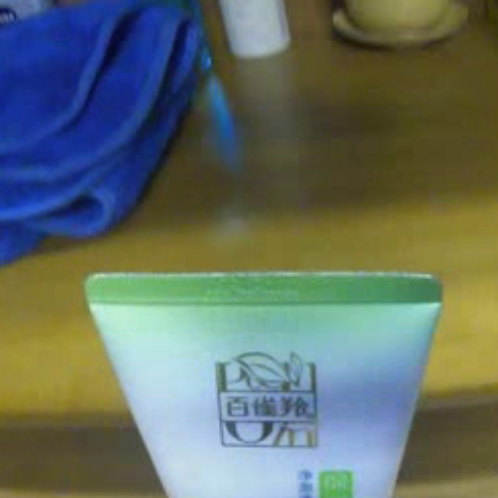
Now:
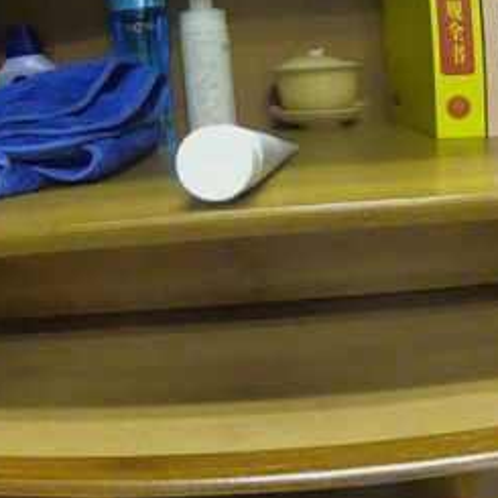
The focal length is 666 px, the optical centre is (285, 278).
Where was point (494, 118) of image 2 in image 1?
out of view
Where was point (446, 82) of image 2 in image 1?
out of view
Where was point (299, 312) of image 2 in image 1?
hidden
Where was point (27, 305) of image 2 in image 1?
hidden
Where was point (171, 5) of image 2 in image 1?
out of view
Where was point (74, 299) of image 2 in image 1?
hidden
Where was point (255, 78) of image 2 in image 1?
out of view
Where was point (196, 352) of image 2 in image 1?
hidden
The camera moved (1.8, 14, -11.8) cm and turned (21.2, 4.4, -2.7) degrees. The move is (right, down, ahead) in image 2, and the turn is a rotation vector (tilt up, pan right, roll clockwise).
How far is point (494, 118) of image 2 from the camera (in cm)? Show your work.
In image 1: out of view, so can't triangulate
Depth by eye ≈ 45.5 cm
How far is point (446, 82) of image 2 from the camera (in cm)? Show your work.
In image 1: out of view, so can't triangulate
Depth by eye ≈ 44.4 cm
